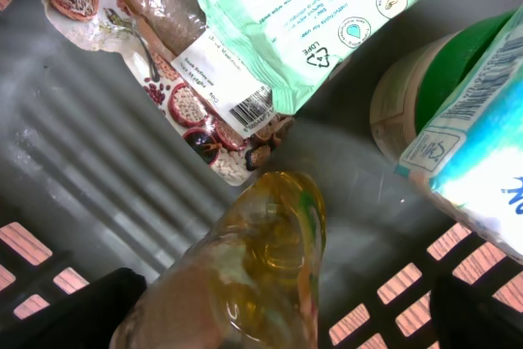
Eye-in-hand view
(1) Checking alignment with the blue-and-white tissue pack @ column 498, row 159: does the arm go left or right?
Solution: Right.
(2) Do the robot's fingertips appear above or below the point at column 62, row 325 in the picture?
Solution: Above.
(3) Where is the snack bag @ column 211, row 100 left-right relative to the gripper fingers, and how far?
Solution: 3.2 centimetres left.
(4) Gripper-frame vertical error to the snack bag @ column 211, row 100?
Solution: 4.0 centimetres up.
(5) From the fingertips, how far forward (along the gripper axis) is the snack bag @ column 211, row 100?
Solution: About 7.2 centimetres.
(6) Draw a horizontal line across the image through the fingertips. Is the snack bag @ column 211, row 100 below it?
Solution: No.
